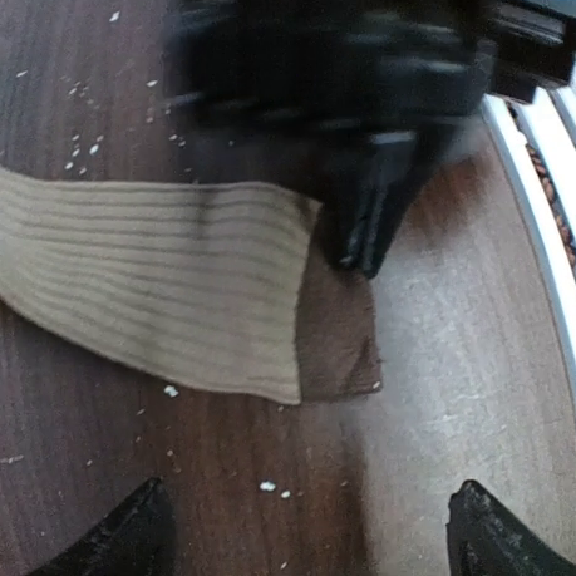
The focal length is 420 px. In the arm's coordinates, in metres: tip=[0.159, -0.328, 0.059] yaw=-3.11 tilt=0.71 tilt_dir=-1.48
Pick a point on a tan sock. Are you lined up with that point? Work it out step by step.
Tan sock: pixel (175, 280)
Spot straight below the gripper: (319, 474)
Gap right in the picture ≈ -0.056 m
Gap up in the picture ≈ 0.073 m
Picture right, in the arm's axes = (cos(yaw), sin(yaw)) = (cos(-3.11), sin(-3.11)) = (-1.000, -0.032)
Picture up, in the arm's axes = (-sin(yaw), cos(yaw)) = (0.032, -1.000)
Move = gap right * picture right + gap up * picture up = -0.056 * (-1.000, -0.032) + 0.073 * (0.032, -1.000) = (0.058, -0.071) m
New position = tip + move = (0.159, -0.328) + (0.058, -0.071) = (0.217, -0.399) m
Distance to move = sqrt(0.058^2 + (-0.071)^2) = 0.092 m
Lined up (within 0.02 m)? 0.092 >= 0.02, so no
